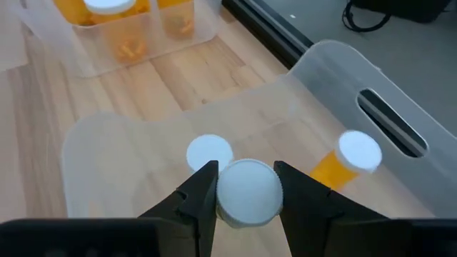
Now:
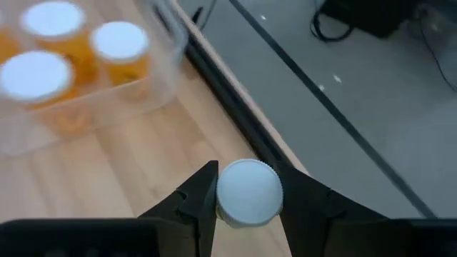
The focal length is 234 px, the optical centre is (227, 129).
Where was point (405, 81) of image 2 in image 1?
out of view
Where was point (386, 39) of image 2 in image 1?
[428, 24]
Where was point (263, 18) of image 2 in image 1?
[292, 16]
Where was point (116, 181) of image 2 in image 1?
[170, 95]
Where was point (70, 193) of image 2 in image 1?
[133, 103]
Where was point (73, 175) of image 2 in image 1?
[135, 91]
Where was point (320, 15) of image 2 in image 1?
[352, 7]
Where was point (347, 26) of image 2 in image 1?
[383, 16]
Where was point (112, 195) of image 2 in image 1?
[167, 104]
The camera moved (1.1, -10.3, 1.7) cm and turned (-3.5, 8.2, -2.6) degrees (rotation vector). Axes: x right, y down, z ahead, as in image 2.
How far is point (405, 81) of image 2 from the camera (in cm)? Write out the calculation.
Same point in image 1: out of view, so can't triangulate
Estimated depth ~ 152.3 cm
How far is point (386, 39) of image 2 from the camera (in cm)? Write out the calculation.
Same point in image 1: (428, 24)
Lens distortion: small
Without the rotation = (428, 24) rotated by (3.5, -8.2, 2.6) degrees = (384, 26)
Parallax in y = 26 - 39 = -13 px
Pixels from centre = 26 - 129 = -103 px
Depth = (focal length * move down - pixels from centre * move ahead) / parallax = (234 * (-10.3) - (-103) * 1.7) / (-13) = (-2410.2 - (-175.1)) / (-13) = -2235.1 / (-13) = 171.9 cm
